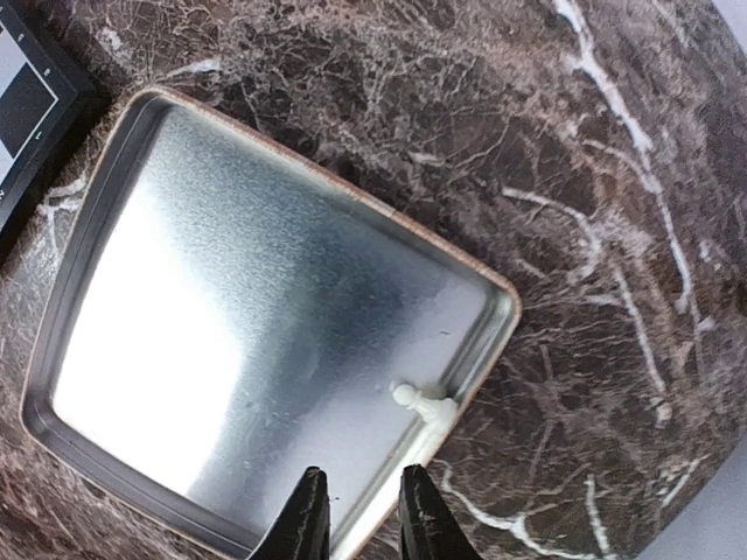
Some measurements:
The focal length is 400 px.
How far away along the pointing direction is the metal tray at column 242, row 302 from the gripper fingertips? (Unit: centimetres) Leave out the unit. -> 6.8
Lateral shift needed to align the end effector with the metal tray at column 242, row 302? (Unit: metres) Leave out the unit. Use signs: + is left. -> 0.047
